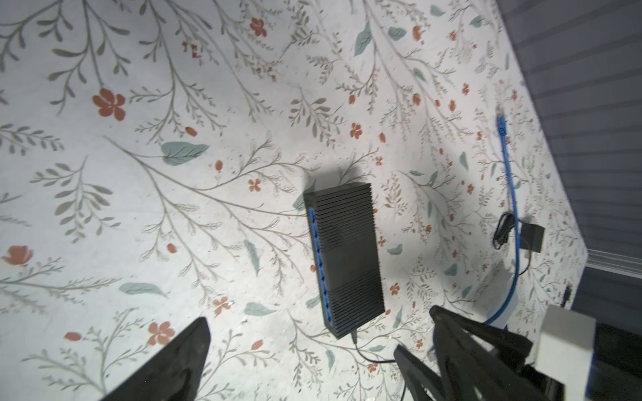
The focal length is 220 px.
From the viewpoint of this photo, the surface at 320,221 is 0.211 meters away.
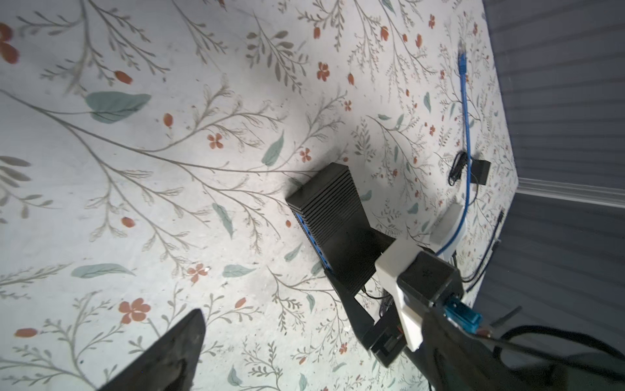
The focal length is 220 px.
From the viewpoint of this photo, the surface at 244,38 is 0.173 meters away.
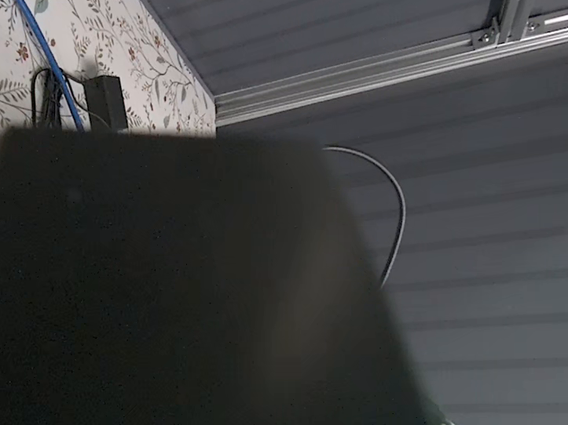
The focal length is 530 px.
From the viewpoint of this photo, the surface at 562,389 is 0.811 meters away.
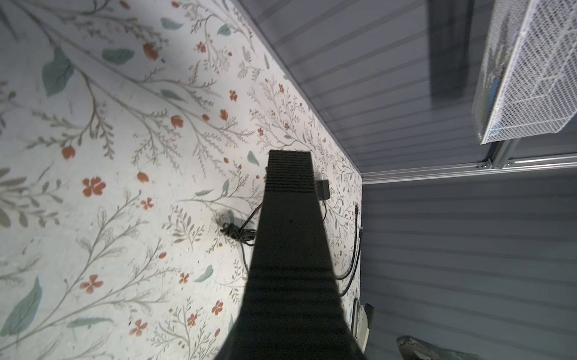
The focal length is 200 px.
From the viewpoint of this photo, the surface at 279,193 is 0.082 meters away.
